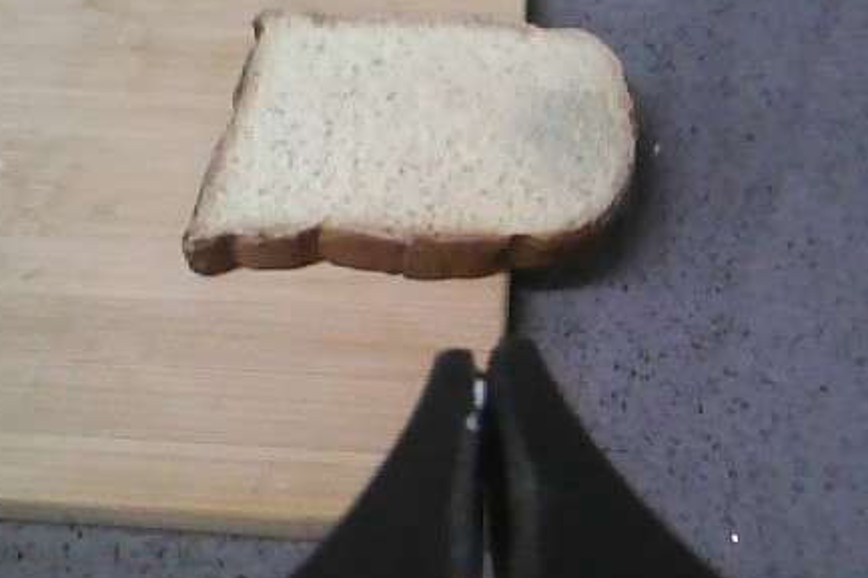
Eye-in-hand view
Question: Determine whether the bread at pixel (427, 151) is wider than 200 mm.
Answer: no

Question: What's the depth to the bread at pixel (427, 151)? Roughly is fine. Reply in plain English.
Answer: About 323 mm from the camera.

